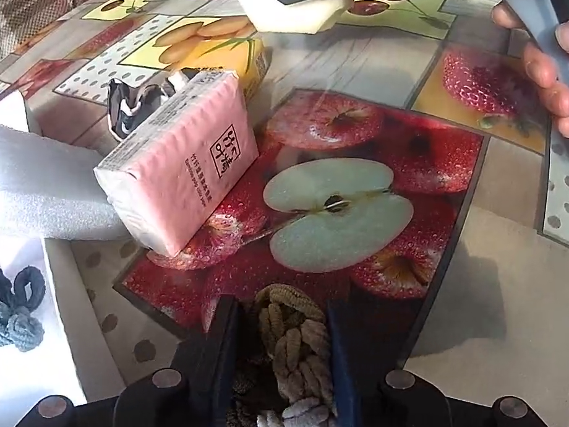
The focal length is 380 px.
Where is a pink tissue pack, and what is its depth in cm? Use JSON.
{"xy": [169, 174], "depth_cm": 14.1}
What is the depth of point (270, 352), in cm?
10.8
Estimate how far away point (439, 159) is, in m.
0.176
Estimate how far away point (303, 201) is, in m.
0.172
